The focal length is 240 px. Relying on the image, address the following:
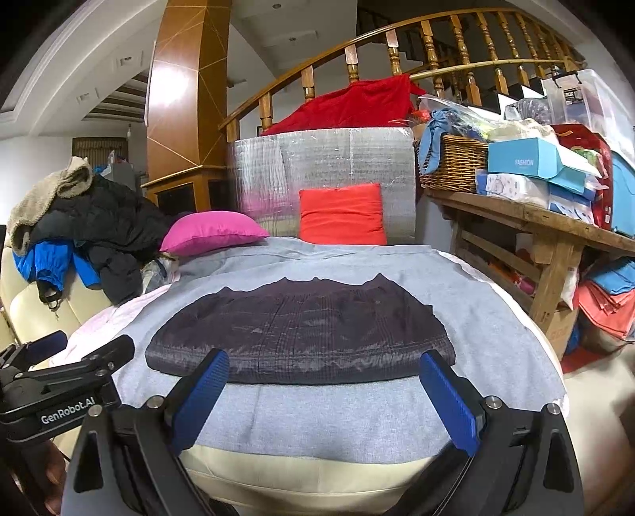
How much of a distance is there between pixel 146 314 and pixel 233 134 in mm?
1109

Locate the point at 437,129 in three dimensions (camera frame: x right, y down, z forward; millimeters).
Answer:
(459, -590, 753)

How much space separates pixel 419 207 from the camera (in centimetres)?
124.3

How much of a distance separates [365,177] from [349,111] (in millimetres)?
381

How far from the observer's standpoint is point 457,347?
0.391m

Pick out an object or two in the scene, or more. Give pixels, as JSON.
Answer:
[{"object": "wooden bench", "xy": [535, 222]}]

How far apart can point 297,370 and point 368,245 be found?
0.839m

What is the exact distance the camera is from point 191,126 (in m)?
0.949

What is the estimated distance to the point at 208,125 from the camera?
103.3 centimetres

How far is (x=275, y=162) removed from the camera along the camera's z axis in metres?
1.204

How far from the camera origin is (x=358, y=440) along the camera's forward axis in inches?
10.94

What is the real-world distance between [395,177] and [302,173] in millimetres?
492

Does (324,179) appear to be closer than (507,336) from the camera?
No

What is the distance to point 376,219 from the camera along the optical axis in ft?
3.778

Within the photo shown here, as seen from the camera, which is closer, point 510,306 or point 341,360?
point 341,360

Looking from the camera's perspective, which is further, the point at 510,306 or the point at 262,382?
the point at 510,306

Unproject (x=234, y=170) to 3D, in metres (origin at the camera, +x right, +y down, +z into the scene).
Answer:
(-0.478, -0.614, 1.221)

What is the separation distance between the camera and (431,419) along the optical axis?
28.0 centimetres
